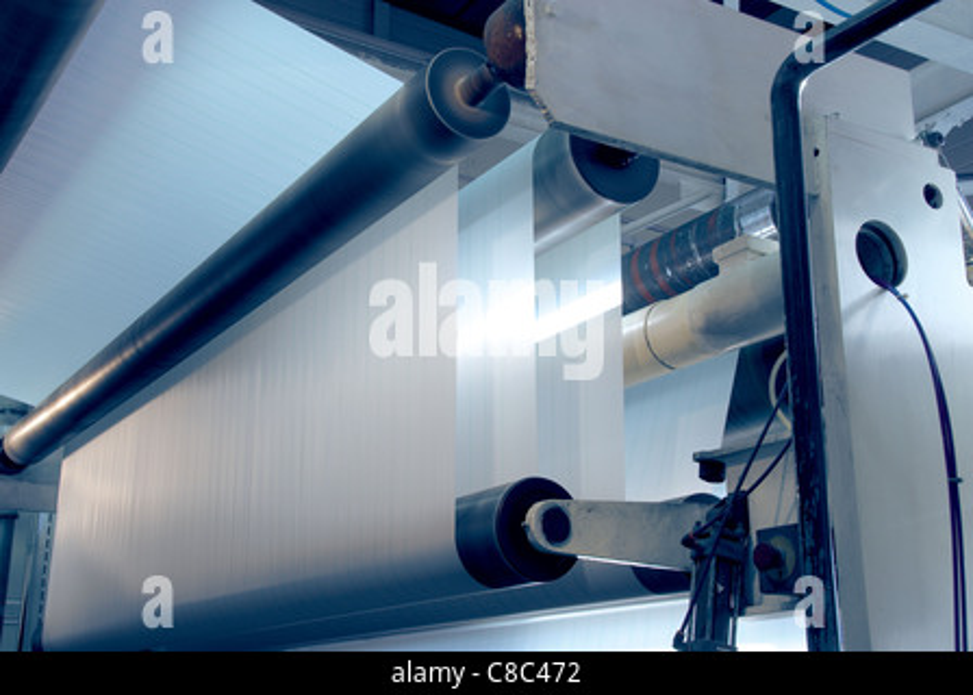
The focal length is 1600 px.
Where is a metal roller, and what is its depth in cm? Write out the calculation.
Position in the image: (693, 250)
Edge pixels: (624, 294), (774, 198)
Size in pixels = √((774 - 624)² + (294 - 198)²) = 178 px
True size ≈ 39.1 cm
Depth = focal length · true size / size in pixels = 1600 · 39.1 / 178 = 351.5 cm
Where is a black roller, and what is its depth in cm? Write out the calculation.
Position in the image: (583, 183)
Edge pixels: (535, 205), (656, 159)
Size in pixels = √((656 - 535)² + (205 - 159)²) = 129 px
True size ≈ 20.1 cm
Depth = focal length · true size / size in pixels = 1600 · 20.1 / 129 = 249.3 cm
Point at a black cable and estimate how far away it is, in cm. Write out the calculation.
Position in the image: (950, 481)
Edge pixels: (898, 289), (967, 646)
Size in pixels = √((967 - 898)² + (646 - 289)²) = 364 px
True size ≈ 47.4 cm
Depth = focal length · true size / size in pixels = 1600 · 47.4 / 364 = 208.4 cm
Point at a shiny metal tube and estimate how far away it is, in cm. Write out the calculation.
Position in the image: (704, 322)
Edge pixels: (624, 359), (780, 281)
Size in pixels = √((780 - 624)² + (359 - 281)²) = 174 px
True size ≈ 29.8 cm
Depth = focal length · true size / size in pixels = 1600 · 29.8 / 174 = 274.0 cm
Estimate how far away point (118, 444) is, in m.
3.786
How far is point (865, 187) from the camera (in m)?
2.130
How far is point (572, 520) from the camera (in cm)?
221.3
